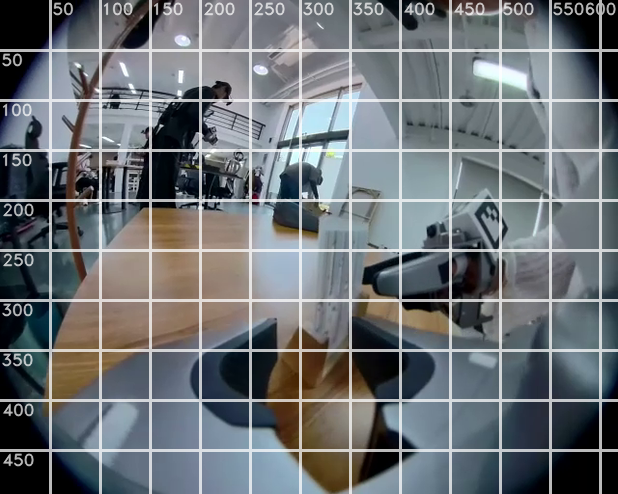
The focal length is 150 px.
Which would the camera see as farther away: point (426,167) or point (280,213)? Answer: point (426,167)
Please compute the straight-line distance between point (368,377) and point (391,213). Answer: approximately 2.91 m
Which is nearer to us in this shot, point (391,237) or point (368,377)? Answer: point (368,377)
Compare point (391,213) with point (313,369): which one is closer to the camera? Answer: point (313,369)
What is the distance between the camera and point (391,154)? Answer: approximately 2.32 m
